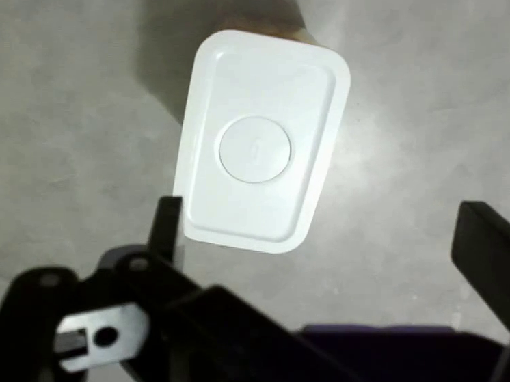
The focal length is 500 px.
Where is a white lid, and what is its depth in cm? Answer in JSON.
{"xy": [269, 87], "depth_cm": 33.6}
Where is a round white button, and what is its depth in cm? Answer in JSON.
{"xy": [253, 145], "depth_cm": 35.5}
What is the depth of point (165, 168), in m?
0.542
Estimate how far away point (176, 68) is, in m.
0.497
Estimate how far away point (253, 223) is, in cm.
37.5
